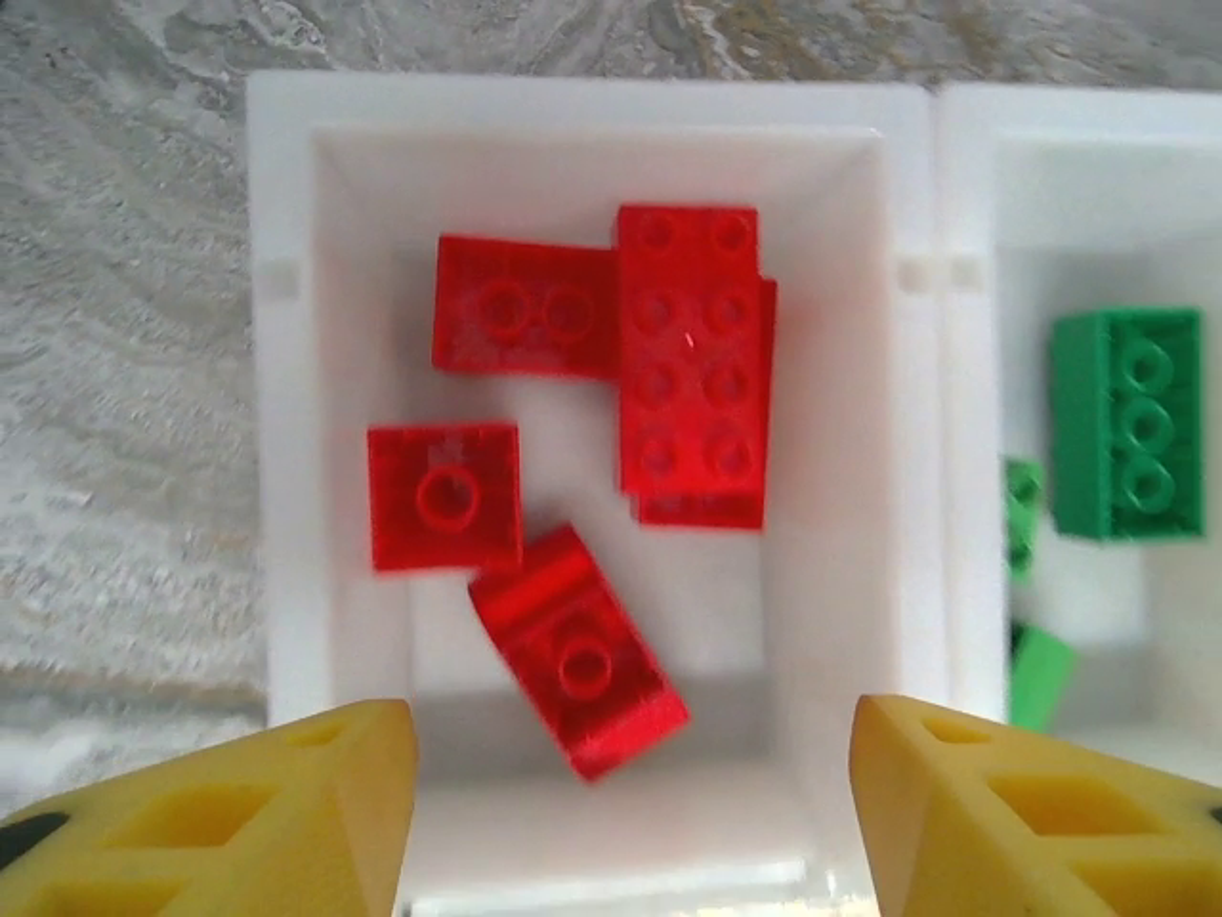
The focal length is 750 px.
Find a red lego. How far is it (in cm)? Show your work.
Position in the image: (566, 639)
Opposite edges: (522, 688), (628, 621)
Size in pixels = sqrt((628 - 522)**2 + (688 - 621)**2) = 125 px
Actual size ~ 3.1 cm
Depth = focal length * actual size / size in pixels = 750 * 3.1 / 125 = 18.6 cm
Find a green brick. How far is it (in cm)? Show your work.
Position in the image: (1127, 363)
Opposite edges: (1125, 310), (1128, 539)
Size in pixels = sqrt((1128 - 1125)**2 + (539 - 310)**2) = 229 px
Actual size ~ 6.2 cm
Depth = focal length * actual size / size in pixels = 750 * 6.2 / 229 = 20.3 cm
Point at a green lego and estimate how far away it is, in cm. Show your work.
Position in the image: (1024, 476)
Opposite edges: (1024, 461), (1024, 579)
Size in pixels = 579 - 461 = 118 px
Actual size ~ 3.1 cm
Depth = focal length * actual size / size in pixels = 750 * 3.1 / 118 = 19.7 cm
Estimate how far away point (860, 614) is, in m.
0.15
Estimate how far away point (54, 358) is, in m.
0.19
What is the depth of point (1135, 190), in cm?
16.2
